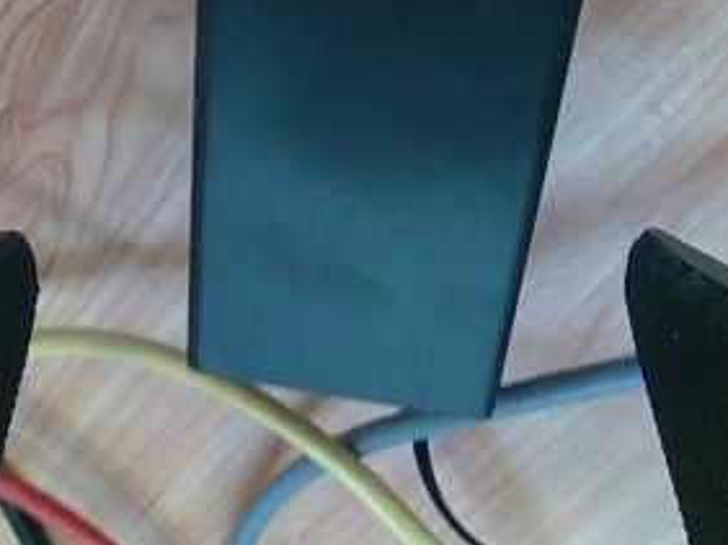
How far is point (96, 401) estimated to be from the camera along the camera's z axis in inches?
9.64

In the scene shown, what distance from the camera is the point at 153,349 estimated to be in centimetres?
20.6

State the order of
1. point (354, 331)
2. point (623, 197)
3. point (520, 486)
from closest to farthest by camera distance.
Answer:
point (354, 331), point (623, 197), point (520, 486)

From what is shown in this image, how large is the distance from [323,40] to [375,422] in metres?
0.091

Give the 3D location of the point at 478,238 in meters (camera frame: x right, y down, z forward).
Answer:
(0.019, -0.006, 0.164)

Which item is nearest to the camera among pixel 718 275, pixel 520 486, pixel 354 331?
pixel 718 275

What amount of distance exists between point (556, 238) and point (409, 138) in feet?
0.197

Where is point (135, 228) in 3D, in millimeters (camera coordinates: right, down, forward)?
(-49, -10, 214)

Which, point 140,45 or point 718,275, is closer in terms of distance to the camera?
point 718,275

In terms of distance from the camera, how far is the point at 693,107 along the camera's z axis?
185 mm

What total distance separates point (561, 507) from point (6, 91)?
157 millimetres

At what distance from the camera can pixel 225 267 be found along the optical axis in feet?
0.566

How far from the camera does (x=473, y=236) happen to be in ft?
0.537

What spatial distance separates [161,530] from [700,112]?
171 millimetres

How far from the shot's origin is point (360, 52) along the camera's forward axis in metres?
0.148

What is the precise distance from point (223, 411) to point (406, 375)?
0.245 ft

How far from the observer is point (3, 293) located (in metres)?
0.139

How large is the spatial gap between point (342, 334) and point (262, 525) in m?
0.086

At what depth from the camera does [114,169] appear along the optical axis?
0.207 meters

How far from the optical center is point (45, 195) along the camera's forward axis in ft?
0.696

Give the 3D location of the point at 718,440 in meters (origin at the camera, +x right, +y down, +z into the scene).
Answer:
(0.042, 0.020, 0.124)

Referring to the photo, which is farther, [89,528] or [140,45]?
[89,528]

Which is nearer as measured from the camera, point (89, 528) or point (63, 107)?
point (63, 107)
